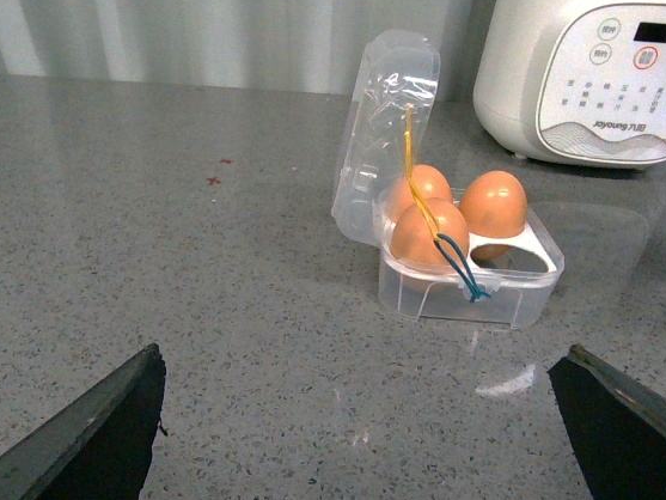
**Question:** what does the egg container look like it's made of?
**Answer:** Clear plastic

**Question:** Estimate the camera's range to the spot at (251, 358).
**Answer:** 9.2 inches

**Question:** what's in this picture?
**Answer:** A speckled grey surface with an open clear plastic container holding three brown eggs, a white appliance behind it, and dark gripper fingers at the lower corners.

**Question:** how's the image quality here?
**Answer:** Fairly sharp, evenly lit

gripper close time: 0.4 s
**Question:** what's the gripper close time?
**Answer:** The gripper close time is 0.4 s.

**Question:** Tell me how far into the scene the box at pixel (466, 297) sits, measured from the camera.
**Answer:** 10.0 inches

